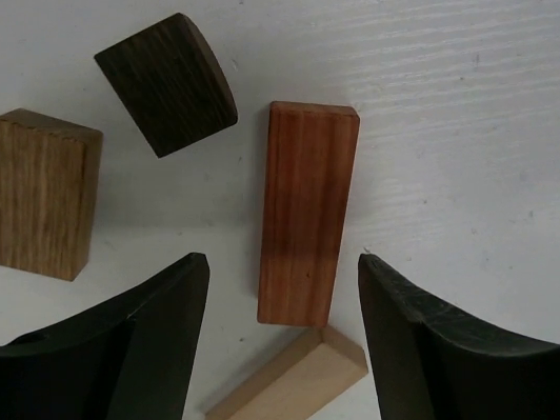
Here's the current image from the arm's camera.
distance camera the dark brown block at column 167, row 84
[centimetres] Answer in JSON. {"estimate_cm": 12}
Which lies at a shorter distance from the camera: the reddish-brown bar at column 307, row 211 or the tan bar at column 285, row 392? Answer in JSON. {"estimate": "reddish-brown bar"}
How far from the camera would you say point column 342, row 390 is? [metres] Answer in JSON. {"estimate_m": 0.19}
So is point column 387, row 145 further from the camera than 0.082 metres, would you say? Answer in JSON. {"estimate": true}
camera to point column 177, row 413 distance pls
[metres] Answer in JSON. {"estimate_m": 0.11}
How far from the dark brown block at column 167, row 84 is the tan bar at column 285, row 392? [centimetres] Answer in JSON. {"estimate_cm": 14}
